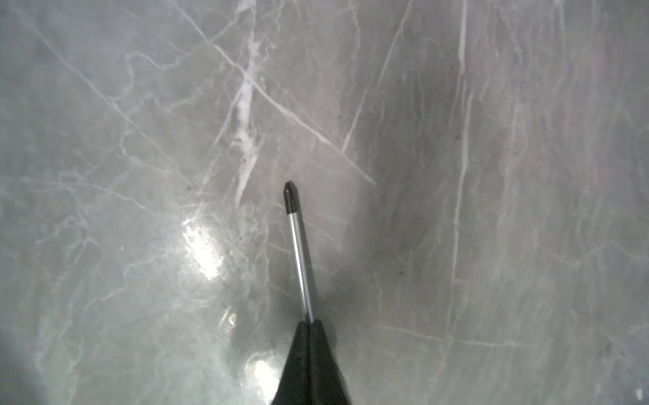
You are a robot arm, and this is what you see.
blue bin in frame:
False
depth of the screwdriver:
4.0 inches
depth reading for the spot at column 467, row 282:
4.2 inches
